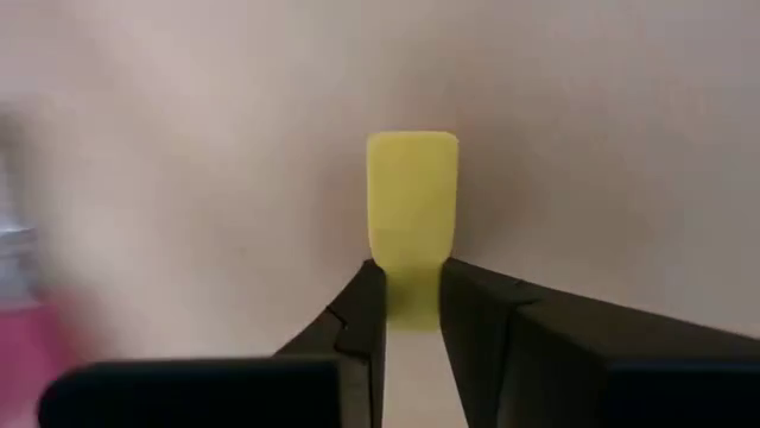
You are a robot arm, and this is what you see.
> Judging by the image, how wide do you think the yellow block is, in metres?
0.019 metres
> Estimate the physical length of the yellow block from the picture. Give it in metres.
0.047 metres
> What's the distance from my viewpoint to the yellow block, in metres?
0.088 metres
